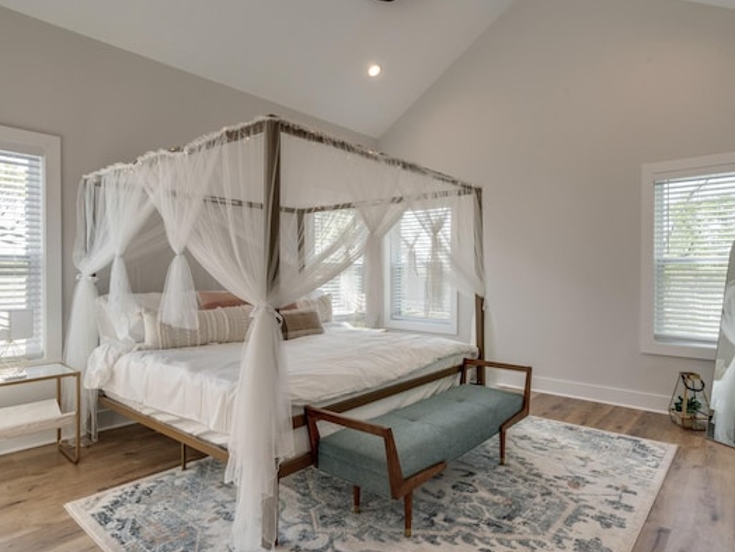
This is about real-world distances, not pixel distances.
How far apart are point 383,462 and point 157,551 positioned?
112cm

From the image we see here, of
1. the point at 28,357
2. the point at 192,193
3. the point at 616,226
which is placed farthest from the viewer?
the point at 616,226

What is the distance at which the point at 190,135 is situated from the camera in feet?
14.6

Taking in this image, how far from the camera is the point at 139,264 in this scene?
4.08 meters

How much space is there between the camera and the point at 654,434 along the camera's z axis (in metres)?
3.55

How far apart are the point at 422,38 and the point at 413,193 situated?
2503 millimetres

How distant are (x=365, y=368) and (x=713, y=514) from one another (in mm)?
2064

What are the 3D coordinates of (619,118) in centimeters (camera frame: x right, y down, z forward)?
(241, -150, 426)

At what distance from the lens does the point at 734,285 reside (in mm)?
3573

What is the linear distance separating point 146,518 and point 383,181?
2352 millimetres

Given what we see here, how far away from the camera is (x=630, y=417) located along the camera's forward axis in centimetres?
395

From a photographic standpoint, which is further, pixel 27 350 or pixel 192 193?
pixel 27 350

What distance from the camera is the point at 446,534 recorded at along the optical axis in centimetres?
227

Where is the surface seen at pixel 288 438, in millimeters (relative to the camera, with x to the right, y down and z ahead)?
(-371, 775, 2246)

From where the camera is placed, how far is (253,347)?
7.27 ft

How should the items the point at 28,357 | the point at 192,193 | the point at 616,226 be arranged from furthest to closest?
1. the point at 616,226
2. the point at 28,357
3. the point at 192,193

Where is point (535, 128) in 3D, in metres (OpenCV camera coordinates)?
(1.79, -1.57, 4.82)

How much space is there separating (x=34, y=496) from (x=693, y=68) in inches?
226

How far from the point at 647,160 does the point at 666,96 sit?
0.58 meters

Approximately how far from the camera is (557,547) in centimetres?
215

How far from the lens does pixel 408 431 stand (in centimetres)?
246

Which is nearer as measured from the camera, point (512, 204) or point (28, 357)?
point (28, 357)
